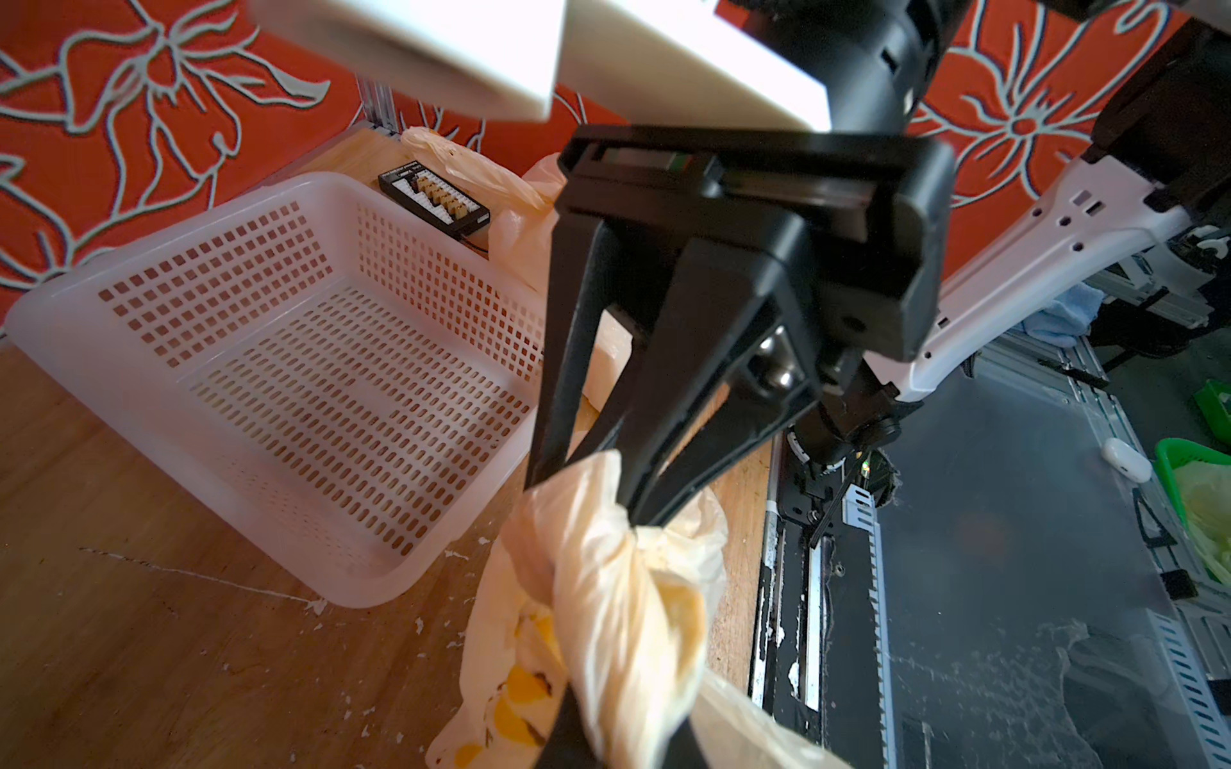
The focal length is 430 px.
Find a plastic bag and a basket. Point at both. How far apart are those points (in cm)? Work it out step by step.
Plastic bag: at (630, 586), depth ~ 8.0 cm
Basket: at (305, 350), depth ~ 43.6 cm
Gap across the image ~ 32.7 cm
Depth gap = 43.6 - 8.0 = 35.6 cm
Distance = sqrt(gap across the image**2 + depth gap**2) = sqrt(32.7**2 + 35.6**2) = 48.3 cm
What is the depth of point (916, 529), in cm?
48.5
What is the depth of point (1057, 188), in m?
0.287
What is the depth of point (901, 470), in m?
0.526
